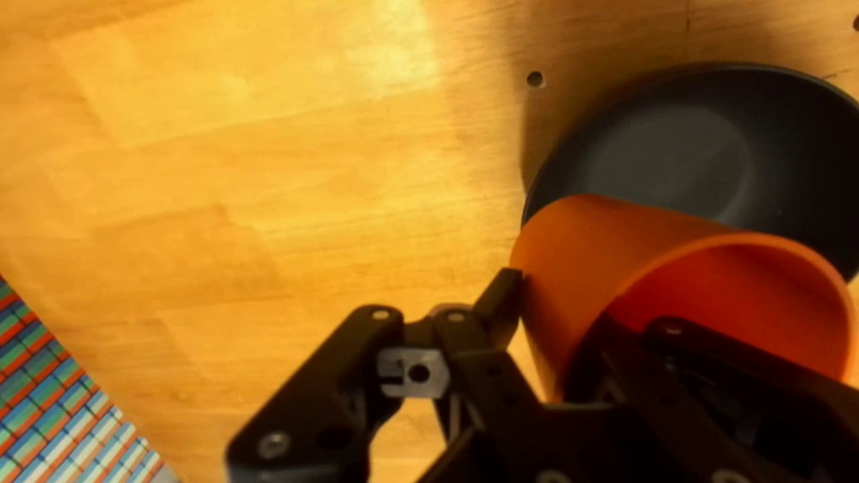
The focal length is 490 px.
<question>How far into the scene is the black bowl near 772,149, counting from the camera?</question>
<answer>10.9in.</answer>
